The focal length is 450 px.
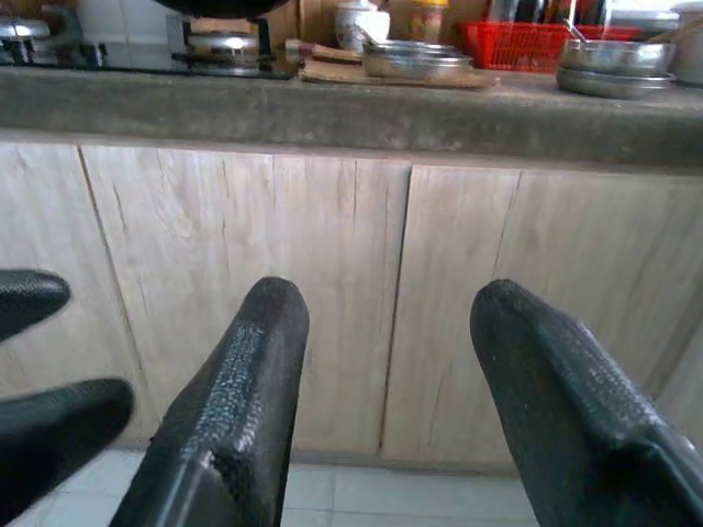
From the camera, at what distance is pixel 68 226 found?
2.289 feet

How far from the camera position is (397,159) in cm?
61.6

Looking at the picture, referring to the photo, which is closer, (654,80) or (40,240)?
(654,80)

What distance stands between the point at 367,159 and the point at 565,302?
0.40 metres

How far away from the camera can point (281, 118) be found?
0.59m

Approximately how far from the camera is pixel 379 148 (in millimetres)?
610

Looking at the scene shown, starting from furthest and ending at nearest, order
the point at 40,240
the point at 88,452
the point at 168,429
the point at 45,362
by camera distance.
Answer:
1. the point at 45,362
2. the point at 40,240
3. the point at 88,452
4. the point at 168,429

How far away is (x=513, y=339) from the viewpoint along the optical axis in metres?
0.08

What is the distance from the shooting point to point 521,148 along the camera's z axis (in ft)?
1.97

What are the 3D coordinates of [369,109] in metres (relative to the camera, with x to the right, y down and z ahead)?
(0.026, -0.197, 0.582)

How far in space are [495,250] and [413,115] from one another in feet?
0.80

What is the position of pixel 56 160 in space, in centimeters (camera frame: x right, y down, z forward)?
(-41.9, -14.2, 64.0)

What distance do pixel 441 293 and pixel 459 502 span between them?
48.4 cm

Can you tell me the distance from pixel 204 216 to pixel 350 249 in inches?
8.91

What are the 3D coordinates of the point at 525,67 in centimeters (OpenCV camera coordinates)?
(34.5, -37.7, 87.1)

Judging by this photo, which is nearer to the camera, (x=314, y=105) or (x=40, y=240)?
(x=314, y=105)

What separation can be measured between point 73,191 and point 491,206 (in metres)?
0.62

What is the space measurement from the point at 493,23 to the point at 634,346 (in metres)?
0.63

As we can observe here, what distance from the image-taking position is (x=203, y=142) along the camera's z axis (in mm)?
614

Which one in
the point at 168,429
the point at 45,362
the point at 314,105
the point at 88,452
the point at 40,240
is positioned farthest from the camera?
the point at 45,362

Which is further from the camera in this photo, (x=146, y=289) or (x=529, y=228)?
(x=146, y=289)

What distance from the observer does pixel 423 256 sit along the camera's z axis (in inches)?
27.18

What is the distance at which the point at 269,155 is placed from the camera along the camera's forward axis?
62.0cm
